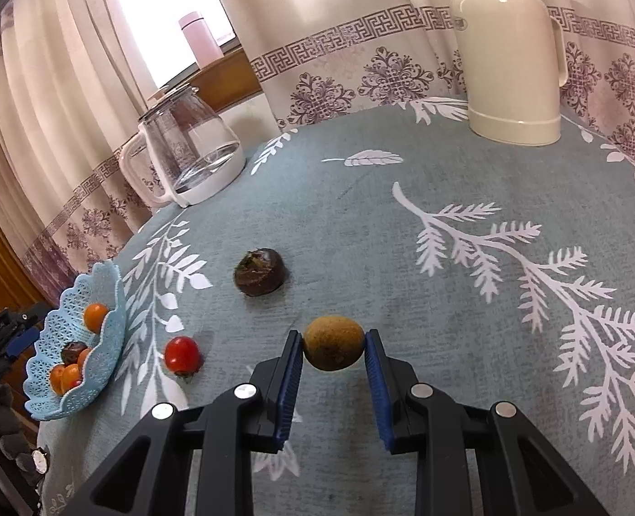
distance camera to pixel (165, 383): 0.179 m
pixel (373, 311) distance from lens: 0.161 m
pixel (364, 174) depth value: 0.273 m
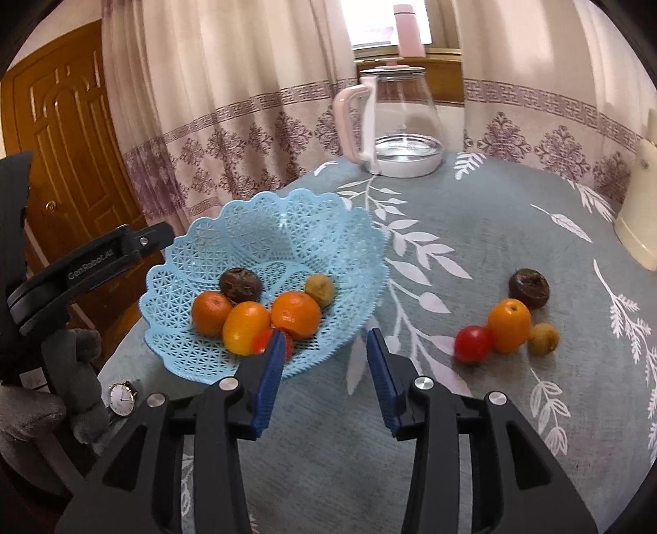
distance camera to pixel (235, 259): 0.268 m
pixel (348, 393) distance from lens: 0.159 m
pixel (400, 478) depth value: 0.107 m
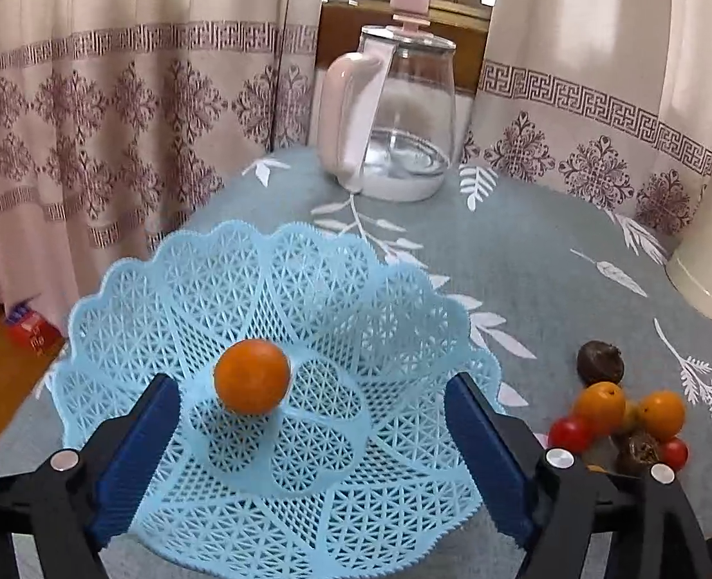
distance camera to pixel (558, 102): 0.526 m
pixel (29, 380) distance from lens: 0.860 m
pixel (495, 55) depth value: 0.472 m
